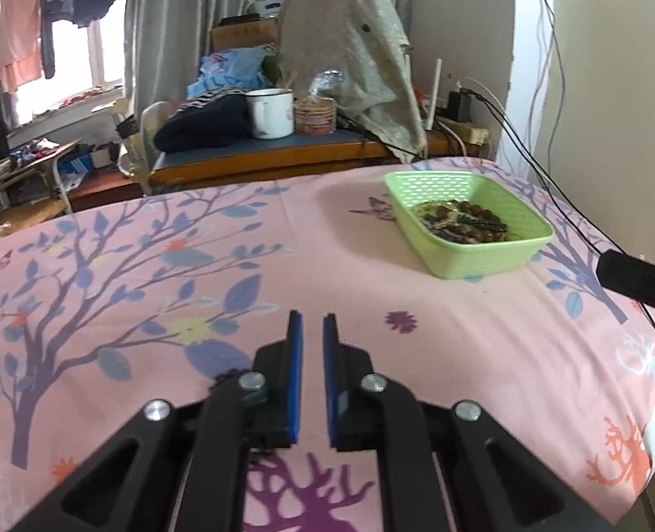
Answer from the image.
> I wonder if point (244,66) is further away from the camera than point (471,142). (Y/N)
Y
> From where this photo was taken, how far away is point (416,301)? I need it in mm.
263
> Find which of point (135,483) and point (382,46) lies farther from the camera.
point (382,46)
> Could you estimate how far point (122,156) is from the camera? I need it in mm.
1228
